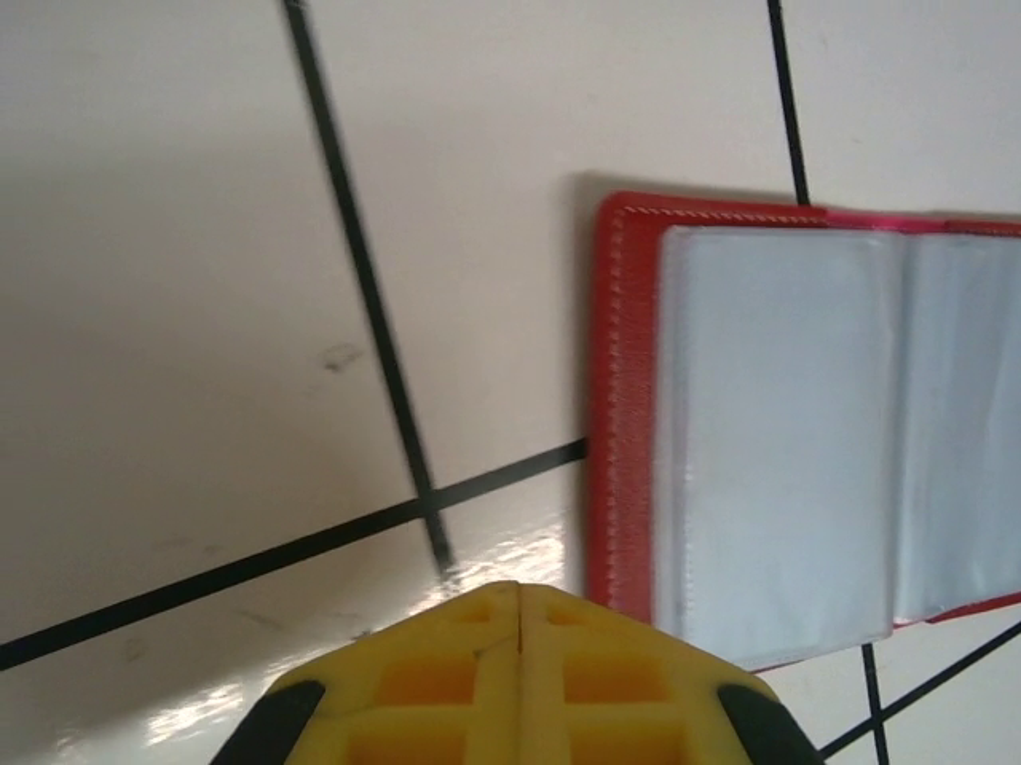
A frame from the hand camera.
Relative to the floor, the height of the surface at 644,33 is 0 millimeters.
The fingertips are 27 millimeters off the floor.
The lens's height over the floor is 111 millimeters.
